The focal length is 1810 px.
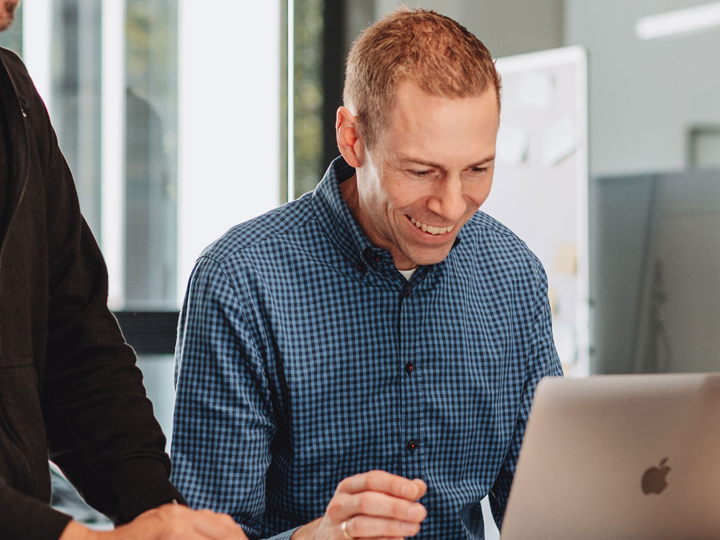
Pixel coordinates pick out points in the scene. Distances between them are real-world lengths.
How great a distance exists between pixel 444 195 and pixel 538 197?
220 cm

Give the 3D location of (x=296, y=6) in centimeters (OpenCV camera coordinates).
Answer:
(-11, -47, 325)

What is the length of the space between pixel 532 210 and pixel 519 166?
0.40 feet

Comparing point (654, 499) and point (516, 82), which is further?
point (516, 82)

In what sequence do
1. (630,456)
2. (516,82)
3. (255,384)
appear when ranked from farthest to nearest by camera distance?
(516,82), (255,384), (630,456)

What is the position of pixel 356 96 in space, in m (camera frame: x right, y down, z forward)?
(0.00, -0.22, 2.32)

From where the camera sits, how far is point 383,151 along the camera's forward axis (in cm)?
226

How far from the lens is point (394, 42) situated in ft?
7.49

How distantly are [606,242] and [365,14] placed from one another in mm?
1845

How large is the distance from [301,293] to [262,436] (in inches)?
7.4

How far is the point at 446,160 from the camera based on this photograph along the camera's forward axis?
222 cm

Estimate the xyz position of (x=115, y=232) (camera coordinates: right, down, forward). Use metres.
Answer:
(-0.42, -0.07, 3.22)

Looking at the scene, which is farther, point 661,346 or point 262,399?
point 661,346

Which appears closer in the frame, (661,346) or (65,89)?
(65,89)

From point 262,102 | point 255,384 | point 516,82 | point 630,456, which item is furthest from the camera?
point 516,82

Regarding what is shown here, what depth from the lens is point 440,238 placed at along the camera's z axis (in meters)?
2.28

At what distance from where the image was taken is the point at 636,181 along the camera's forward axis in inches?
198

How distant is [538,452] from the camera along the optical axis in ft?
5.89

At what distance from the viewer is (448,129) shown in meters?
2.22

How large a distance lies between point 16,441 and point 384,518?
39 centimetres

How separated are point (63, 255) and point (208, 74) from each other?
1268 millimetres

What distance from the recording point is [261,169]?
314cm

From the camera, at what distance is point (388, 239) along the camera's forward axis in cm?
234
